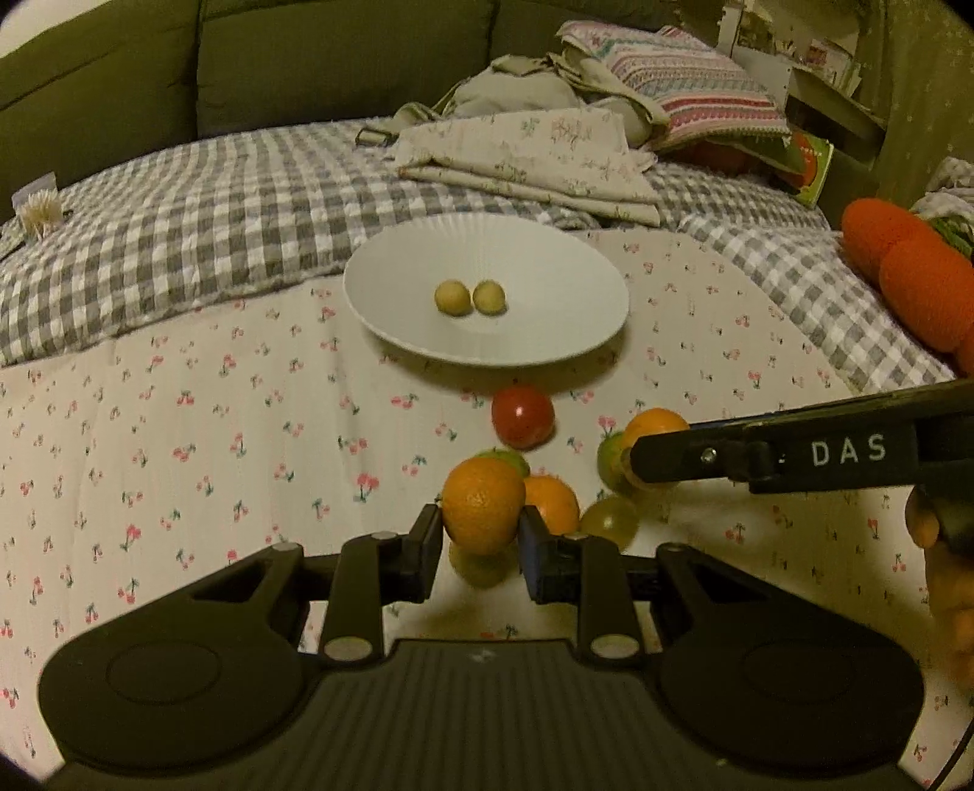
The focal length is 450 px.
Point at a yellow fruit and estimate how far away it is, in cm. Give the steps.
Position in the image: (481, 504)
Edge pixels: (468, 552), (494, 458)
Size in pixels = √((494 − 468)² + (552 − 458)²) = 98 px
Real size ≈ 3.3 cm
Depth = focal length × real size / size in pixels = 450 × 3.3 / 98 = 15.2 cm
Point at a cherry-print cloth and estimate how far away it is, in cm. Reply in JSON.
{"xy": [181, 446], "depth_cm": 24.4}
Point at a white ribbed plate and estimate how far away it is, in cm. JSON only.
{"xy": [566, 292], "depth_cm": 35.4}
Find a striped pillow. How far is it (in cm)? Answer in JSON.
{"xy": [708, 97], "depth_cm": 50.3}
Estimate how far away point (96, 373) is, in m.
0.28
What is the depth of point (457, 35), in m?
0.64
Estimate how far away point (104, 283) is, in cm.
28.9
